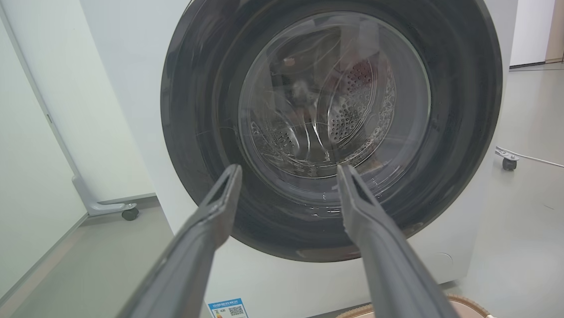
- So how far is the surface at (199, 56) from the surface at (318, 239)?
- 332 millimeters
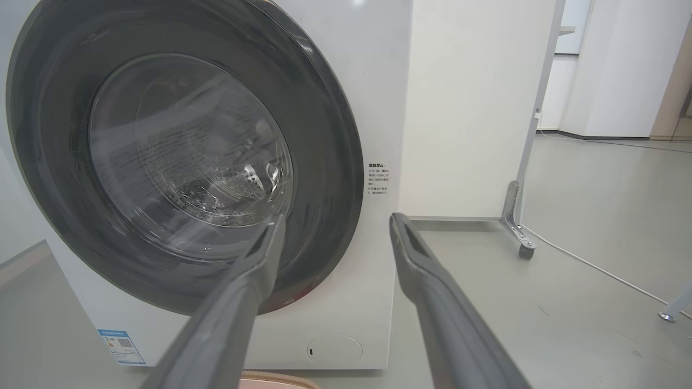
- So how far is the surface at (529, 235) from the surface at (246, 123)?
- 1172 millimeters
